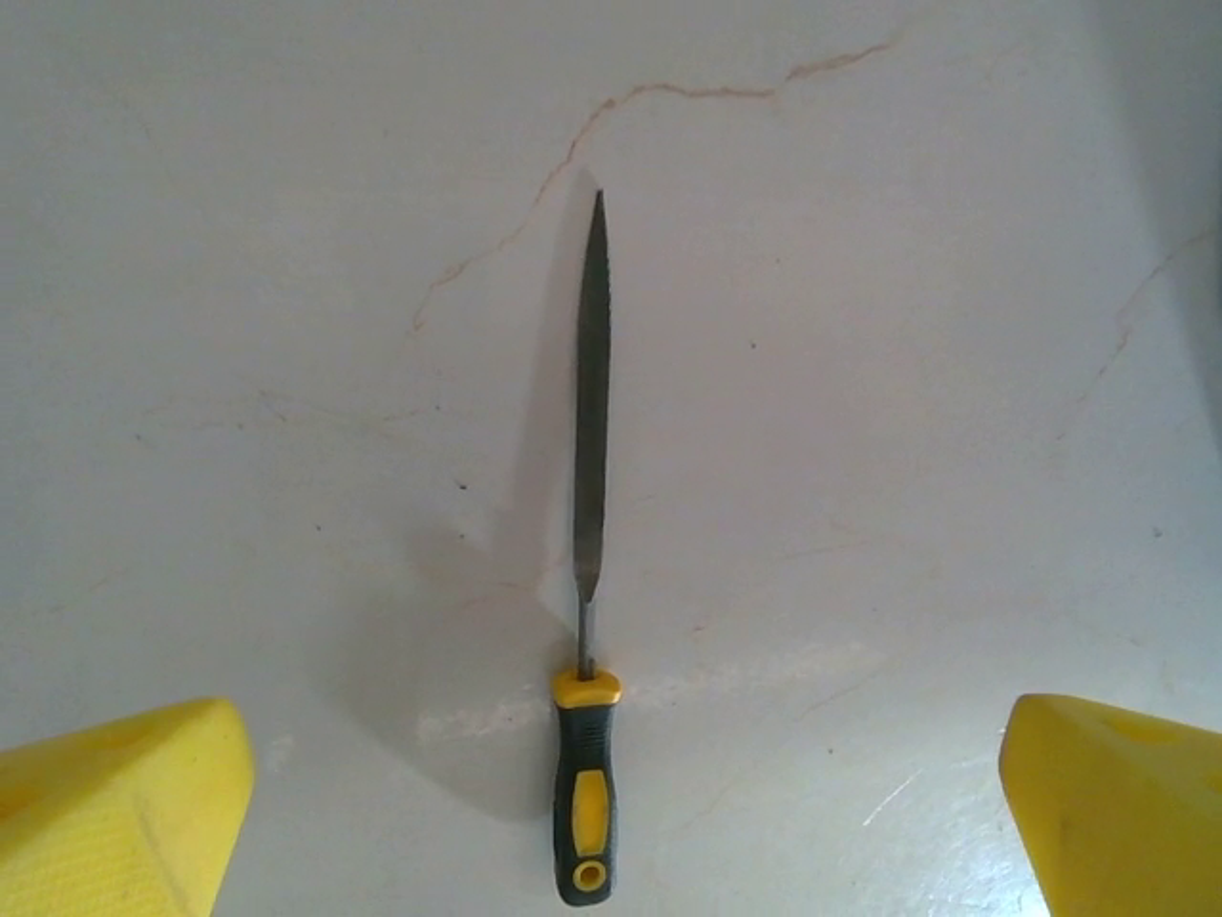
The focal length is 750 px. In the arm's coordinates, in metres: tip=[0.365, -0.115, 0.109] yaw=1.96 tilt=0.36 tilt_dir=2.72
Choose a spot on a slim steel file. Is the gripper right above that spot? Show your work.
Slim steel file: at (590, 421)
Where the gripper would land: (524, 531)
Error right in the image ≈ 0.017 m
Error up in the image ≈ 0.025 m
Image right, in the arm's axes = (cos(yaw), sin(yaw)) = (cos(1.96), sin(1.96)) = (-0.379, 0.925)
Image up, in the arm's axes = (-sin(yaw), cos(yaw)) = (-0.925, -0.379)
Move = error right × image right + error up × image up = 0.017 × (-0.379, 0.925) + 0.025 × (-0.925, -0.379) = (-0.030, 0.006) m
Target = tip + move = (0.365, -0.115) + (-0.030, 0.006) = (0.335, -0.109) m
Length of the move = √((-0.030)² + 0.006²) = 0.031 m
Lined up (within 0.02 m)? 0.031 ≥ 0.02, so no
